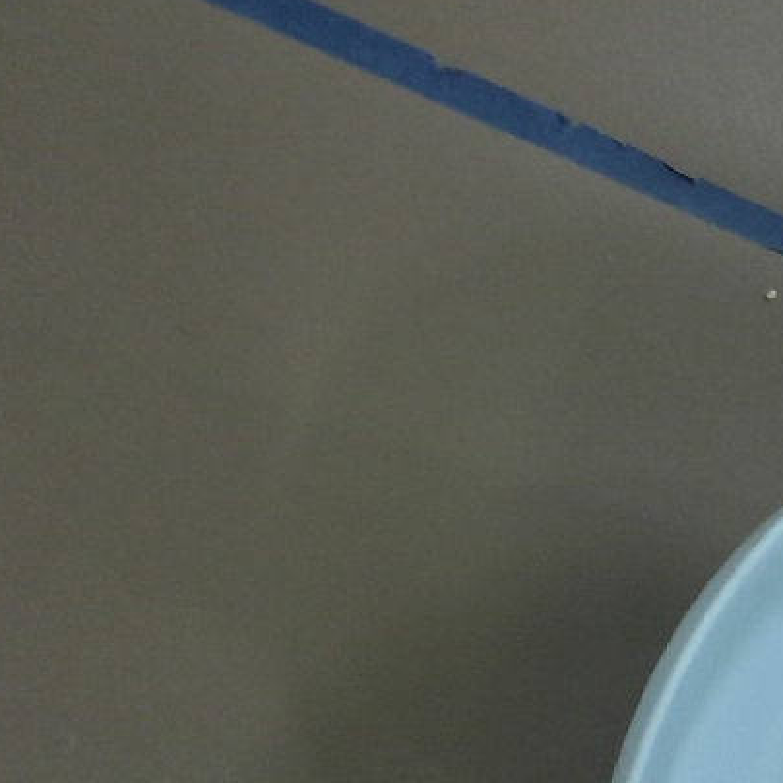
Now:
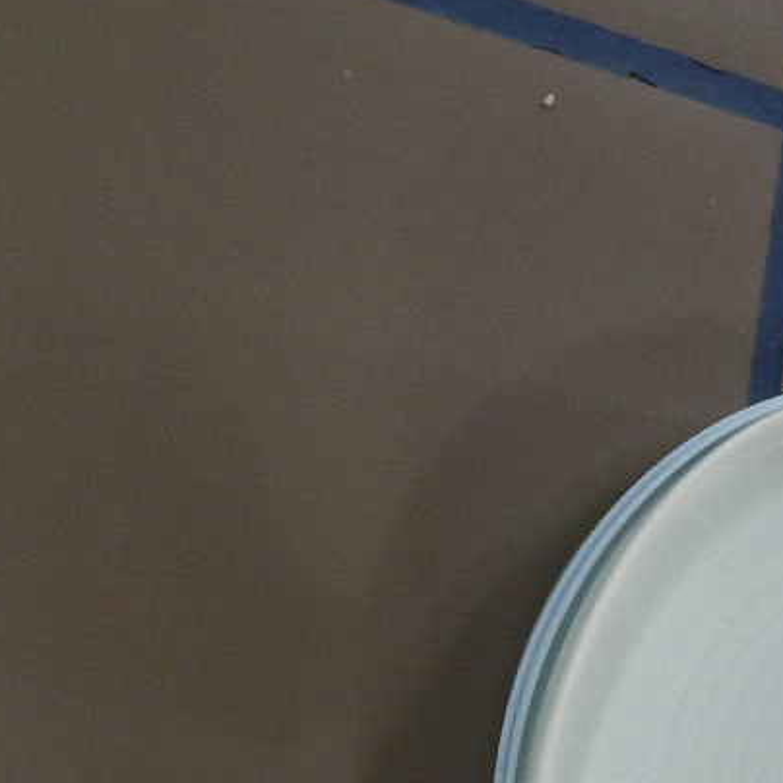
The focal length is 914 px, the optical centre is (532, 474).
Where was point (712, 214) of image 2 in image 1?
out of view
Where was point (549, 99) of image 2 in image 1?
[771, 293]
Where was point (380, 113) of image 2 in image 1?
[633, 293]
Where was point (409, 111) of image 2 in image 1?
[656, 294]
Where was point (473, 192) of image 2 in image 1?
[698, 368]
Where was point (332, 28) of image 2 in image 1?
[605, 218]
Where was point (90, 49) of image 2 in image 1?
[412, 220]
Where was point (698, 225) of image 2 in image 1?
out of view
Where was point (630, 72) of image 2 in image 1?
out of view
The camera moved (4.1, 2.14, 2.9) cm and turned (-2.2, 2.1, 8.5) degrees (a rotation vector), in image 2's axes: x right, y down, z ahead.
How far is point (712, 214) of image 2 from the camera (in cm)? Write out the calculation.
Same point in image 1: out of view, so can't triangulate
Depth by eye ≈ 22.3 cm
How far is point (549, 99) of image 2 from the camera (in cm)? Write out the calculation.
Same point in image 1: (771, 293)
Lens distortion: small
Without the rotation = (771, 293) rotated by (2.2, -2.1, -8.5) degrees = (706, 227)
Parallax in x = 706 - 549 = 157 px
Pixels from centre = 706 - 532 = 174 px
Depth = (focal length * move right - pixels from centre * move ahead) / parallax = (914 * 4.1 - 174 * 2.9) / 157 = (3747.4 - 504.6) / 157 = 3242.8 / 157 = 20.7 cm
